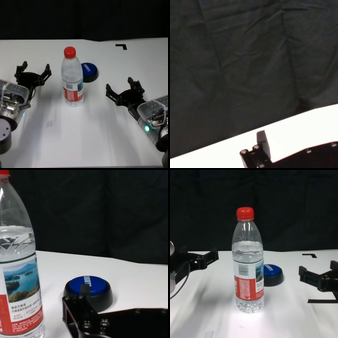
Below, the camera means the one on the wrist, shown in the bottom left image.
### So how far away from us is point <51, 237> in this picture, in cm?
Maybe 63.3 centimetres.

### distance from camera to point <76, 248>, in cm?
The depth is 62.6 centimetres.

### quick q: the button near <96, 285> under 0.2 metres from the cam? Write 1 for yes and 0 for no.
0

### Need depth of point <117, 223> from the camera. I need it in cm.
It's 55.2 centimetres away.

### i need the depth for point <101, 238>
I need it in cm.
Estimated at 60.0 centimetres.

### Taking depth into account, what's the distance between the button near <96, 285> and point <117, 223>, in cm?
Roughly 24.3 centimetres.

